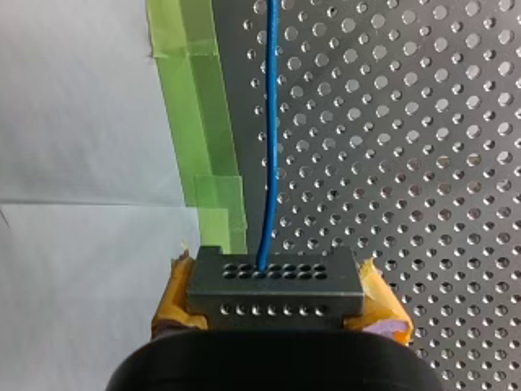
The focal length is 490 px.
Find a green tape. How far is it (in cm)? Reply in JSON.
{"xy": [179, 18], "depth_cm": 36.0}
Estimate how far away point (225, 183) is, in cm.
39.4
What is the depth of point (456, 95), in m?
0.336
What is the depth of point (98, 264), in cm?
45.6
